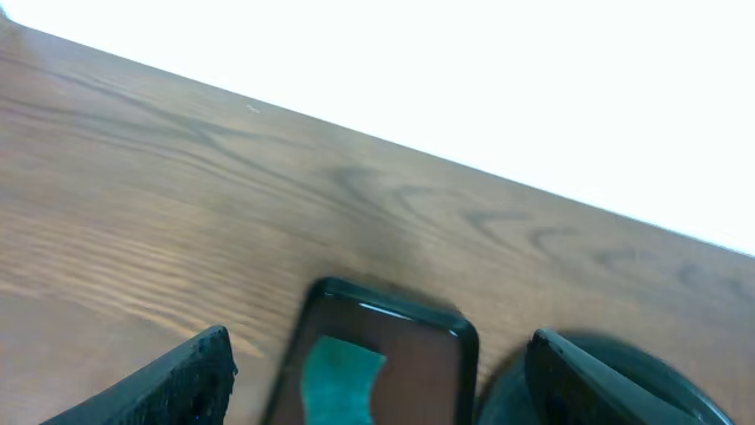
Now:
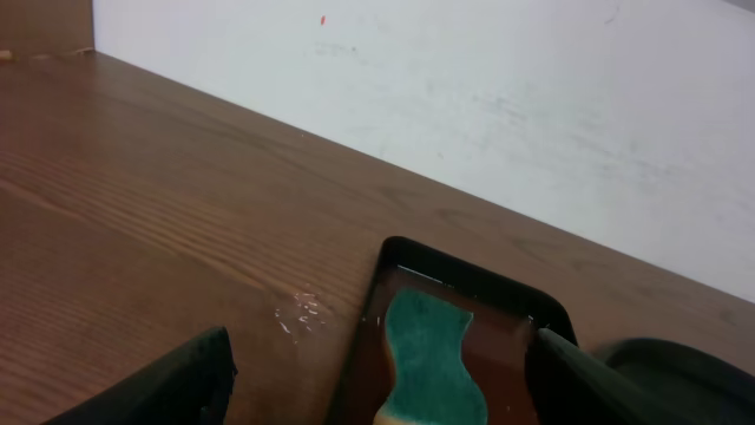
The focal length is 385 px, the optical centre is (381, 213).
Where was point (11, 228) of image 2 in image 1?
out of view
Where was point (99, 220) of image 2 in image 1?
[53, 292]
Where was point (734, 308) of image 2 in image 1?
[701, 260]
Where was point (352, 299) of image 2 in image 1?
[285, 335]
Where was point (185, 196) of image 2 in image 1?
[129, 240]
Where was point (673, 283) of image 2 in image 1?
[641, 239]
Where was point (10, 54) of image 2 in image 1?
out of view
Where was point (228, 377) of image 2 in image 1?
on the gripper
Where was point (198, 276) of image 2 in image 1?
[146, 339]
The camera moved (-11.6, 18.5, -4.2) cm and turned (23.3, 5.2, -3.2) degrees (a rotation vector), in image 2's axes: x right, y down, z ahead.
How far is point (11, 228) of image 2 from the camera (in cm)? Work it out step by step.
In image 1: out of view, so can't triangulate
Depth ≈ 28.6 cm
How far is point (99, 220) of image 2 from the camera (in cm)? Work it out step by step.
In image 1: (53, 292)
Lens distortion: small
Without the rotation = (53, 292) rotated by (-23.3, -5.2, 3.2) degrees = (-98, 473)
Disparity in y = 473 - 220 = 253 px
Pixels from centre = 473 - 213 = 260 px
Depth = (focal length · move down - pixels from centre · move ahead) / disparity = (385 · 18.5 - 260 · (-4.2)) / 253 = (7122.5 - (-1092)) / 253 = 8214.5 / 253 = 32.5 cm
